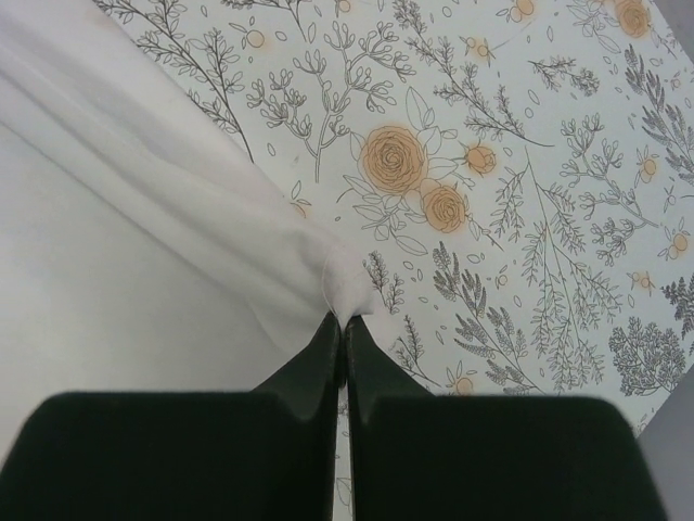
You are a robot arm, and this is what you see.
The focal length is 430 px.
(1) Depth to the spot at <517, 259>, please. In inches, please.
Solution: 10.3
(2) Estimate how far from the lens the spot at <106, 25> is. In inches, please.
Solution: 7.7
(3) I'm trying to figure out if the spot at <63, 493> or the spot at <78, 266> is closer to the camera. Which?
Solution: spot at <63, 493>
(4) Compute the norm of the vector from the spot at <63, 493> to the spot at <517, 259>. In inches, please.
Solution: 10.4
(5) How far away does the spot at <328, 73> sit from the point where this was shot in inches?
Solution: 9.1
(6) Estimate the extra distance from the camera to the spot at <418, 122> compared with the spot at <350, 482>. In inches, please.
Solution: 7.4
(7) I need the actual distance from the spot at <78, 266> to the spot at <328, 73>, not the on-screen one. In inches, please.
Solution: 6.3
